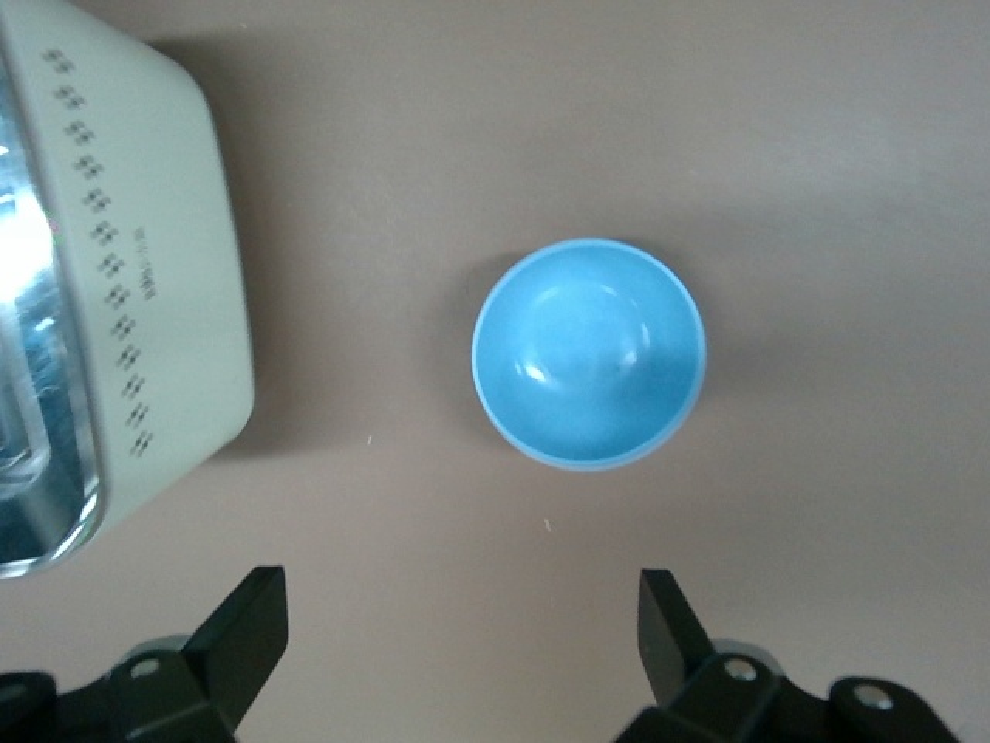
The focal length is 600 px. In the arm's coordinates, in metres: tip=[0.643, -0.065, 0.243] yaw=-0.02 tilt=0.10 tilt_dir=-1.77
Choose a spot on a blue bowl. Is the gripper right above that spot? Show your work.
Blue bowl: at (590, 333)
Where the gripper would land: (488, 421)
Gap right in the image ~ 0.064 m
Gap up in the image ~ 0.048 m
Image right, in the arm's axes = (cos(yaw), sin(yaw)) = (cos(-0.02), sin(-0.02)) = (1.000, -0.020)
Image up, in the arm's axes = (-sin(yaw), cos(yaw)) = (0.020, 1.000)
Move = gap right * image right + gap up * image up = 0.064 * (1.000, -0.020) + 0.048 * (0.020, 1.000) = (0.065, 0.047) m
New position = tip + move = (0.643, -0.065) + (0.065, 0.047) = (0.708, -0.018) m
Distance to move = sqrt(0.065**2 + 0.047**2) = 0.080 m
Lined up (within 0.02 m)? 0.080 >= 0.02, so no
